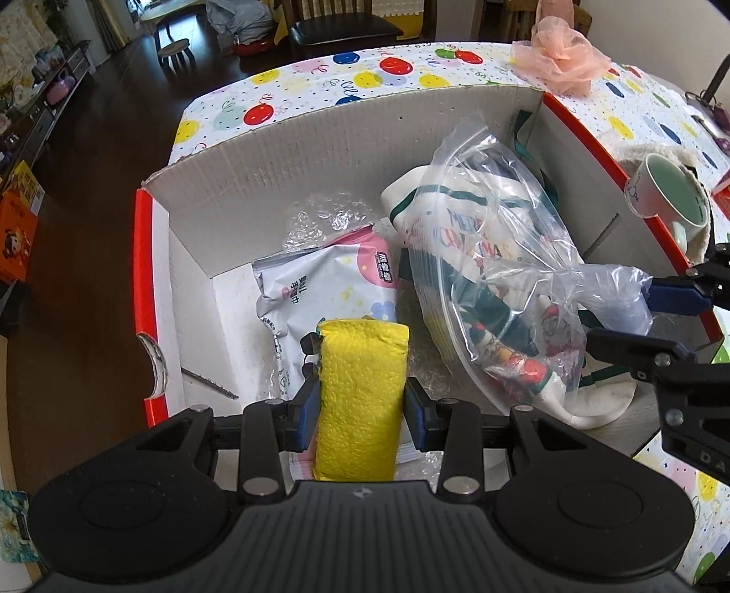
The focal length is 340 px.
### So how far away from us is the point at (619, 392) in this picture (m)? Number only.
0.148

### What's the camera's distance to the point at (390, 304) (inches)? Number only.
7.2

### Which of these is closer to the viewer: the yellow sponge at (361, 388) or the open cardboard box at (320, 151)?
yellow sponge

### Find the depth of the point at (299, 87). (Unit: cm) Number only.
36.0

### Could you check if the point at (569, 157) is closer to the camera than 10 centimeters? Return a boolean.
false

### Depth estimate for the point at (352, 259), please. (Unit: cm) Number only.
19.1

